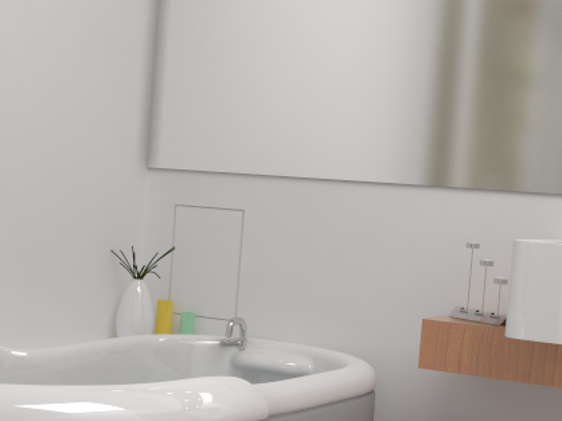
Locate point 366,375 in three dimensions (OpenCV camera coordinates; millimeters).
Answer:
(214, 415, 2982)

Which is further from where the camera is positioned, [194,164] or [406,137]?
[194,164]

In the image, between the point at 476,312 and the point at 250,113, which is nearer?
the point at 476,312

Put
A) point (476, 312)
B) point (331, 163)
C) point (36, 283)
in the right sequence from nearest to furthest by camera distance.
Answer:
point (476, 312) → point (36, 283) → point (331, 163)

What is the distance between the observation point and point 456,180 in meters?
3.27

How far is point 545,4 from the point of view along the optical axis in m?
3.18

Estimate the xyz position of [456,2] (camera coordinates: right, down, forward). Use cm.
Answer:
(47, -56, 328)

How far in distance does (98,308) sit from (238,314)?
0.42 meters

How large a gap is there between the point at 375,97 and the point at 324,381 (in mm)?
938

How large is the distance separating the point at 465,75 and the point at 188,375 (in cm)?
113

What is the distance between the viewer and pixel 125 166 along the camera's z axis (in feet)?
11.7

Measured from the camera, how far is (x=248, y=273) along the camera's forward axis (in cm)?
353

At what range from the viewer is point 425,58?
10.9 feet

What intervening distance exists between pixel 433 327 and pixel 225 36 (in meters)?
1.17

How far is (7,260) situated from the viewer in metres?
3.09

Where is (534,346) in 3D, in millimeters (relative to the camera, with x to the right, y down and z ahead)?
(594, 320, 2811)

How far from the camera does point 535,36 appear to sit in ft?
10.5

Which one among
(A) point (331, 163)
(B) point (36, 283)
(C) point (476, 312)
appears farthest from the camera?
(A) point (331, 163)

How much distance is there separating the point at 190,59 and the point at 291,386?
1.33m

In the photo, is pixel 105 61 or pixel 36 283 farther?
pixel 105 61

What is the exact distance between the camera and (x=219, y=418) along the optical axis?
6.51 ft

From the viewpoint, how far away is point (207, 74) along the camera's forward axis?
3.60 m

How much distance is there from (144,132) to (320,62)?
0.60 meters
